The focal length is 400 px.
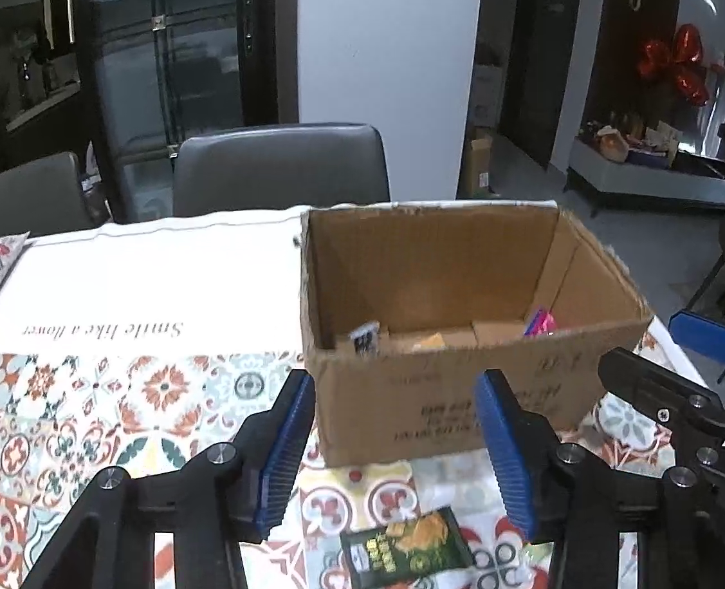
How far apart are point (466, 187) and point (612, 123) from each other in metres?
1.383

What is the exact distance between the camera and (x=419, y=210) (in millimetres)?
310

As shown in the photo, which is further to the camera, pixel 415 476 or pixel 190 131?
pixel 190 131

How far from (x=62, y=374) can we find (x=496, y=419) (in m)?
0.468

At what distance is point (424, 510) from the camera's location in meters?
0.272

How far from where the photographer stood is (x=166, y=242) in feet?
1.803

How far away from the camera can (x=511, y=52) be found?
9.101 feet

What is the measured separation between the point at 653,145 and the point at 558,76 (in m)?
0.828

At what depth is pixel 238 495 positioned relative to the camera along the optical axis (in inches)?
2.88

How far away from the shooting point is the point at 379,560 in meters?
0.232

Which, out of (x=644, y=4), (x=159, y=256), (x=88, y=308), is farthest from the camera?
(x=644, y=4)

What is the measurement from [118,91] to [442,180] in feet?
4.317

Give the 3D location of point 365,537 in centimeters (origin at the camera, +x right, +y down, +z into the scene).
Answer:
(-0.1, 17.5, 24.7)

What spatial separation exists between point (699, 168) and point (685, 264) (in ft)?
2.983

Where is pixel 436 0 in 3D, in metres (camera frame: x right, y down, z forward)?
(0.217, -0.938, 0.993)

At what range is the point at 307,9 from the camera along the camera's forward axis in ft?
3.231

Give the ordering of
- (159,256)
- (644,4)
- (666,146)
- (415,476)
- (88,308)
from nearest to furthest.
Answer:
(415,476)
(88,308)
(159,256)
(644,4)
(666,146)

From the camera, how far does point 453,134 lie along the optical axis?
1.328 meters

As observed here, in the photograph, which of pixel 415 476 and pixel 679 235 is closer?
pixel 415 476

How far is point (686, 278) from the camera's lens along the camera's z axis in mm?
1621

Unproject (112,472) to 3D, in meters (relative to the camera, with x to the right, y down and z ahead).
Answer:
(-0.058, 0.041, 0.071)

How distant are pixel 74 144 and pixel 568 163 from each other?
3.200 meters
